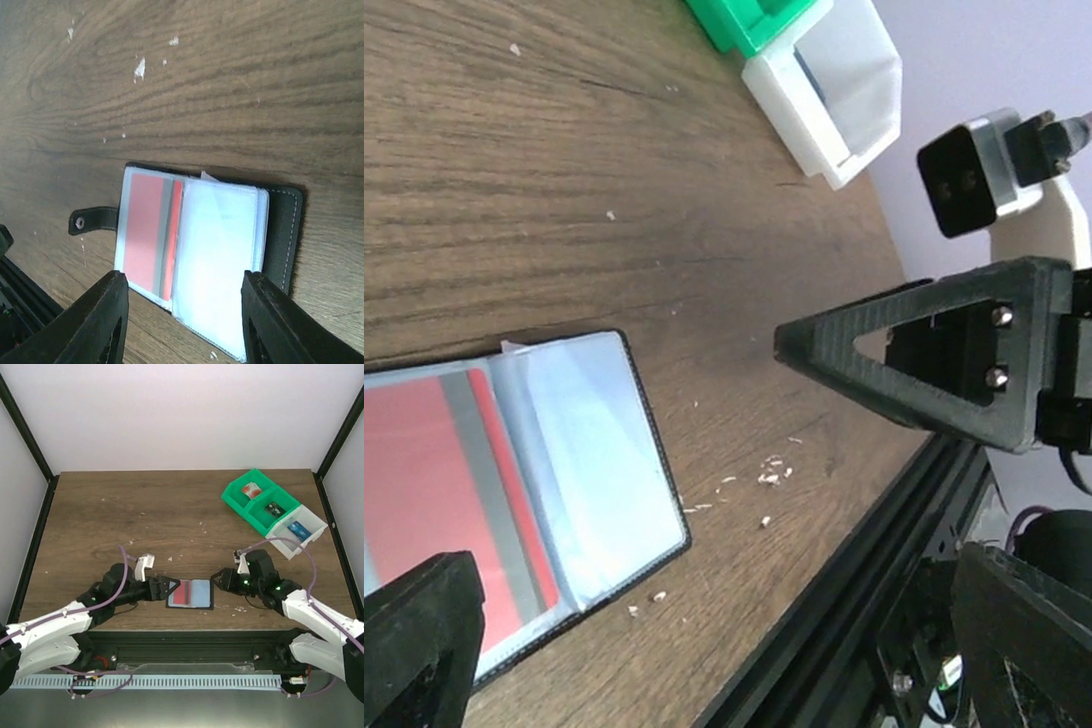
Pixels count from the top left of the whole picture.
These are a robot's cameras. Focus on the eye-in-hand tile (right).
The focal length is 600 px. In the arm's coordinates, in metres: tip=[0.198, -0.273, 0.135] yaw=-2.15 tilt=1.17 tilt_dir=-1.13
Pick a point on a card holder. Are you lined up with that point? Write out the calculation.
Card holder: pixel (587, 442)
Spot straight below the gripper: (371, 621)
Error right in the image ≈ 0.058 m
Error up in the image ≈ 0.067 m
Image right, in the arm's axes = (cos(yaw), sin(yaw)) = (cos(-2.15), sin(-2.15)) = (-0.547, -0.837)
Image up, in the arm's axes = (-sin(yaw), cos(yaw)) = (0.837, -0.547)
Move = error right × image right + error up × image up = 0.058 × (-0.547, -0.837) + 0.067 × (0.837, -0.547) = (0.024, -0.085) m
Target = tip + move = (0.198, -0.273) + (0.024, -0.085) = (0.222, -0.358) m
Distance to move = √(0.024² + (-0.085)²) = 0.088 m
Lined up (within 0.02 m)? 0.088 ≥ 0.02, so no
